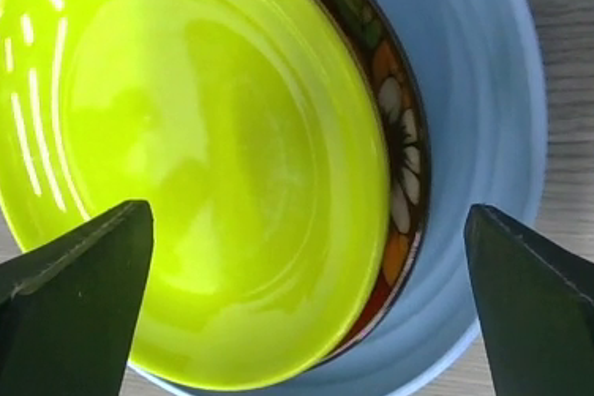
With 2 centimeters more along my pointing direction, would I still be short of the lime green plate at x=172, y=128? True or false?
true
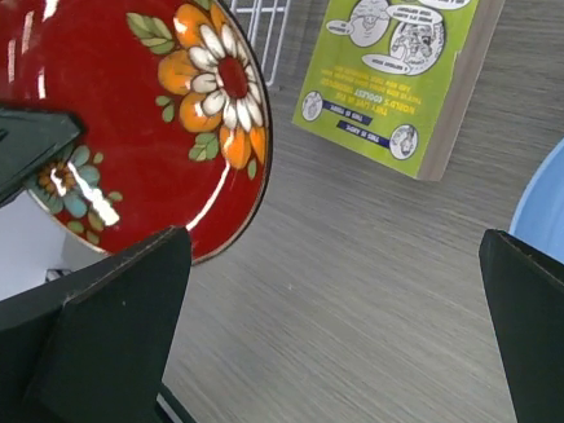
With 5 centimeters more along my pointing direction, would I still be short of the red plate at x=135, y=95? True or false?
true
